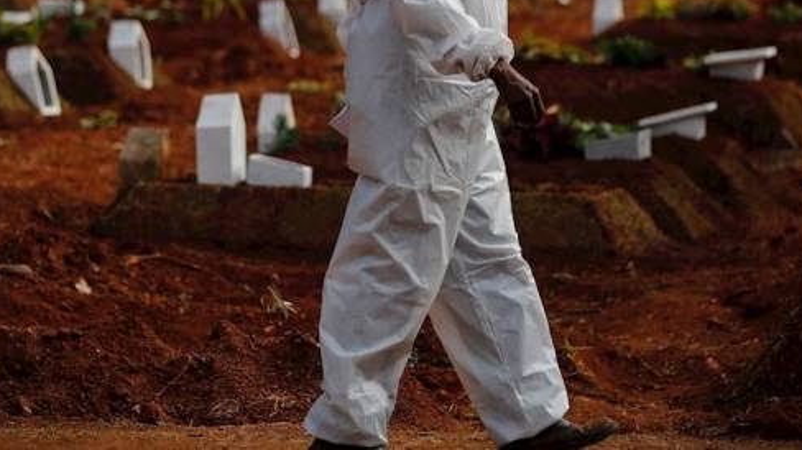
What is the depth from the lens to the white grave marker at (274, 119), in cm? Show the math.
Edge pixels: (269, 92), (269, 154)
Real size across the line of sight ≈ 31.7 cm
Size in pixels = 154 - 92 = 62 px
Focal length ≈ 2470 px
Distance = focal length × real size / size in pixels = 2470 × 31.7 / 62 = 1262.9 cm
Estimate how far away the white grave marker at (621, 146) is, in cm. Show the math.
Edge pixels: (583, 148), (651, 144)
Real size across the line of sight ≈ 34.9 cm
Size in pixels = √((651 - 583)² + (148 - 144)²) = 68 px
Distance = focal length × real size / size in pixels = 2470 × 34.9 / 68 = 1267.7 cm
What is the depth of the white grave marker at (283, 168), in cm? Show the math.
Edge pixels: (246, 169), (312, 174)
Real size across the line of sight ≈ 30.8 cm
Size in pixels = √((312 - 246)² + (174 - 169)²) = 66 px
Distance = focal length × real size / size in pixels = 2470 × 30.8 / 66 = 1152.7 cm
